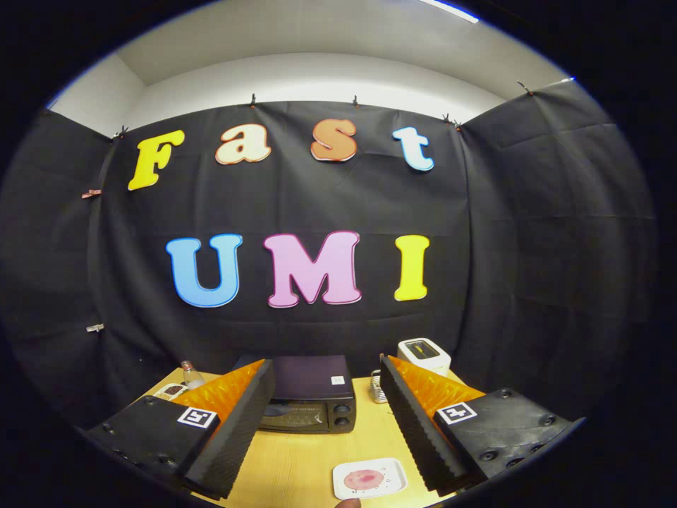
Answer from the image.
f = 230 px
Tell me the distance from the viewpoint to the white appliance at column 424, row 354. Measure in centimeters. 65.6
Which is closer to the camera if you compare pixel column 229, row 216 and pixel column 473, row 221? pixel column 229, row 216
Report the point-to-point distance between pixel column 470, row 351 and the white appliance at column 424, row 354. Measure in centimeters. 45.8
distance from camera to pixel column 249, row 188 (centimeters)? 79.4
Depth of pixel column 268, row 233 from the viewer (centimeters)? 79.8
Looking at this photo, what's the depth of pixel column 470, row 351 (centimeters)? 88.2
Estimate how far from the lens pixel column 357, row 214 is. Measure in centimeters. 84.8
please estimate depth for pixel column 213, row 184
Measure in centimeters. 76.7
